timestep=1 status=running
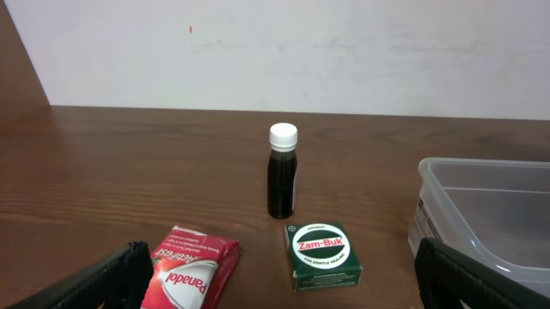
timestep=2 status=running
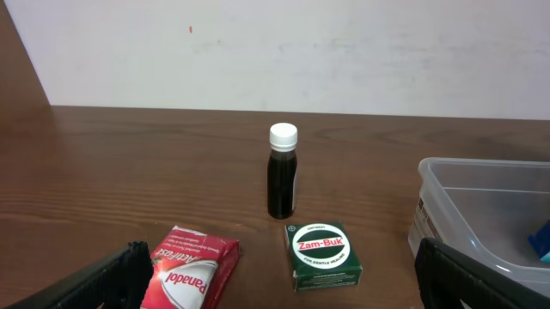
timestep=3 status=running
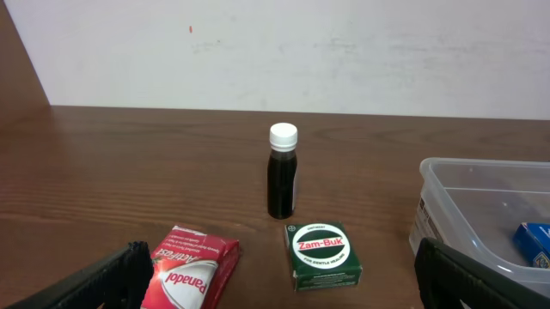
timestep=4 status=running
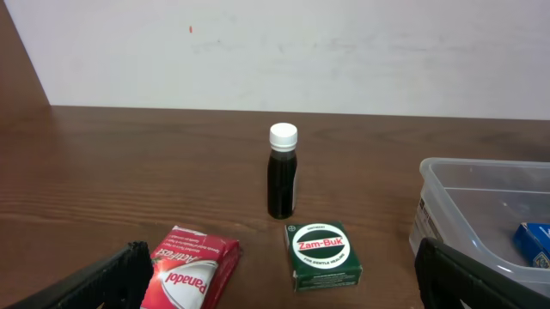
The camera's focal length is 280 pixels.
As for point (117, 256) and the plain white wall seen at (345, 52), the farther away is the plain white wall seen at (345, 52).
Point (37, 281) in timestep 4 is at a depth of 10.5 in.
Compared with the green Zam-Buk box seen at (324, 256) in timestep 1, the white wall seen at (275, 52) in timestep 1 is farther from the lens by 11.3 in.
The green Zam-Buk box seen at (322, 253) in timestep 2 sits 10.6 in from the camera.
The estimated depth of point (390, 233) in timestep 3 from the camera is 12.8 in.
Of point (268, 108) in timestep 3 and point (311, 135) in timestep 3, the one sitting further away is point (268, 108) in timestep 3.
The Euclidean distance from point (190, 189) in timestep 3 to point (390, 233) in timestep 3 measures 10.5 in.
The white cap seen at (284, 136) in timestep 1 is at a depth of 11.3 in.
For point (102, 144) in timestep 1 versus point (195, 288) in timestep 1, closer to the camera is point (195, 288) in timestep 1.
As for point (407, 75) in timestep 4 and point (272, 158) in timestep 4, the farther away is point (407, 75) in timestep 4.
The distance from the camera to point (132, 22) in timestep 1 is 21.5 in.
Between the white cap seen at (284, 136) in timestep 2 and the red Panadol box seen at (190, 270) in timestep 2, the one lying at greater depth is the white cap.
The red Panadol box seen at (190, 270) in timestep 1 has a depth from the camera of 9.4 in.
